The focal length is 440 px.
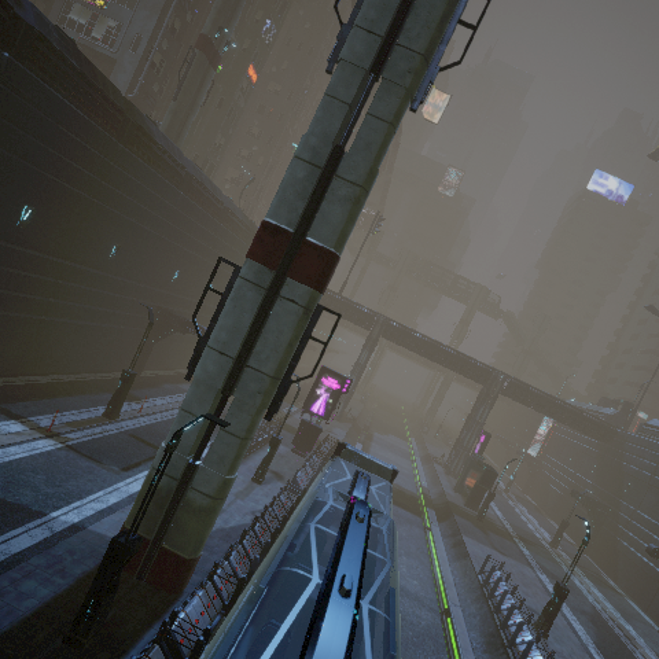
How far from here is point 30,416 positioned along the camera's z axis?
18596 millimetres

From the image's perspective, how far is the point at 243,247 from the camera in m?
39.0

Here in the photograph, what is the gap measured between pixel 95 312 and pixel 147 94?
64.9ft

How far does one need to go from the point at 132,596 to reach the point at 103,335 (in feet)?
60.4

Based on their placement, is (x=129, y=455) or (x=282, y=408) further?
(x=282, y=408)

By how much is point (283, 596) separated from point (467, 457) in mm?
35584

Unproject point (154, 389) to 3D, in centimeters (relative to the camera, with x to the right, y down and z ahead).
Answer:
(-1122, 404, 2935)

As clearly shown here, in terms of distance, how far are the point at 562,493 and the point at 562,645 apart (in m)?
32.4

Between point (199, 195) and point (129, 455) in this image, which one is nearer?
point (129, 455)

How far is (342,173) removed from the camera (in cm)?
1172

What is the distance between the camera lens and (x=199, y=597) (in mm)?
10971

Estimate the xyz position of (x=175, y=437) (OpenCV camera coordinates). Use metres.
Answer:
(-3.18, 2.29, 9.28)

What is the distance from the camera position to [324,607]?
5.37m

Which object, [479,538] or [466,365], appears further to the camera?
[466,365]

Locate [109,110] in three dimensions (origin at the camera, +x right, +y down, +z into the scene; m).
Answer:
(-9.62, -9.53, 21.48)

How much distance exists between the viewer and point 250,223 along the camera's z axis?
40.8 metres

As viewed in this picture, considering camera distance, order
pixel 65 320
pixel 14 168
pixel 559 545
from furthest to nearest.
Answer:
pixel 559 545 → pixel 65 320 → pixel 14 168

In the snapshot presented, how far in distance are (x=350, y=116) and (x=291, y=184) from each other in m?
2.50

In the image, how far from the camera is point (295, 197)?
1185 centimetres

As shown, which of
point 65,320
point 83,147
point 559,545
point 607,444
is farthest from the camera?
point 607,444

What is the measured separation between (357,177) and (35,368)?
784 inches

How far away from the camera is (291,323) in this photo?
11626mm

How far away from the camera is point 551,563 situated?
2922 centimetres
